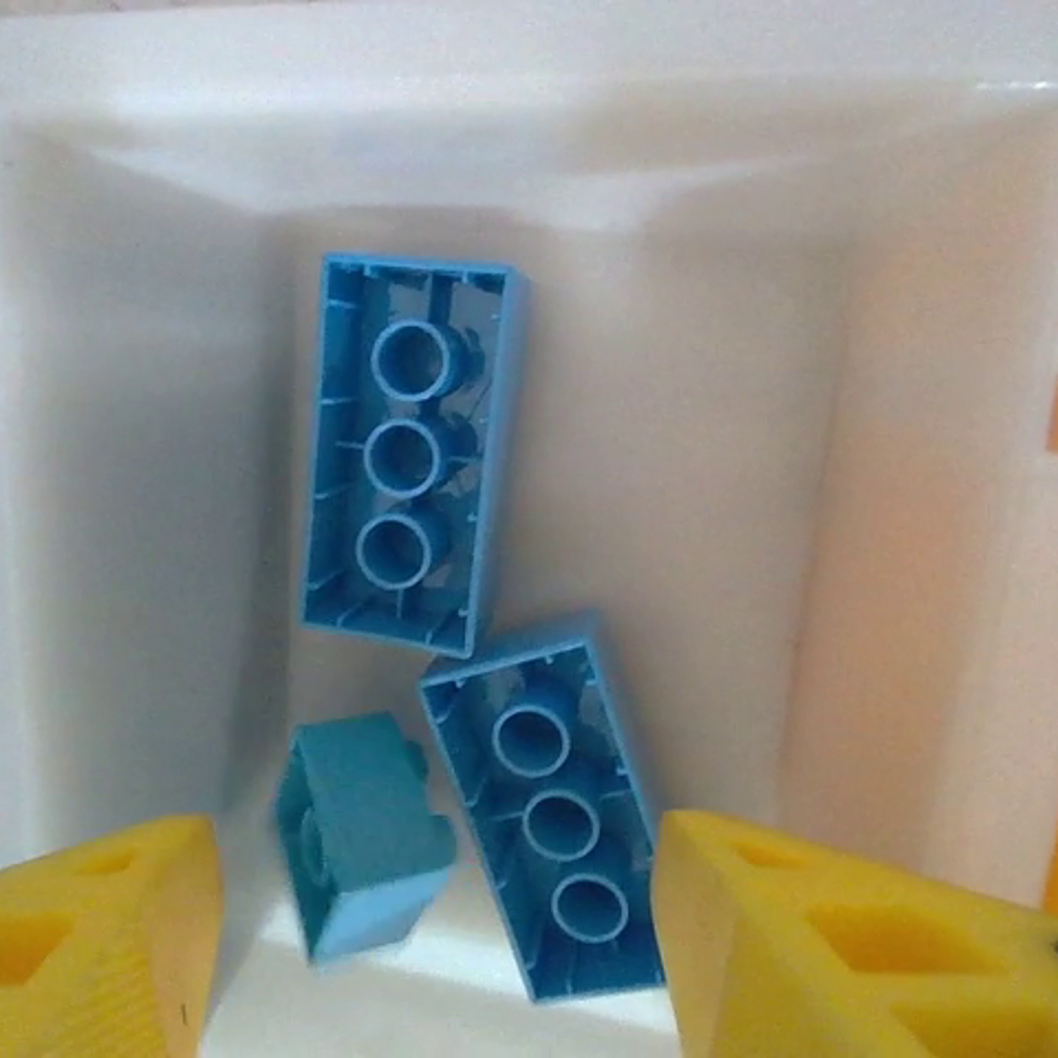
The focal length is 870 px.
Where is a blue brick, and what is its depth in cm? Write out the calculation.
Position in the image: (525, 717)
Edges: (505, 638), (605, 990)
Span in the image = sqrt((605 - 505)**2 + (990 - 638)**2) = 366 px
True span ~ 6.4 cm
Depth = focal length * true span / span in the image = 870 * 6.4 / 366 = 15.2 cm
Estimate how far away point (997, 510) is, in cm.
8.3
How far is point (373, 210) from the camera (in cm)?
15.5
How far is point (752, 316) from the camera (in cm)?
14.4
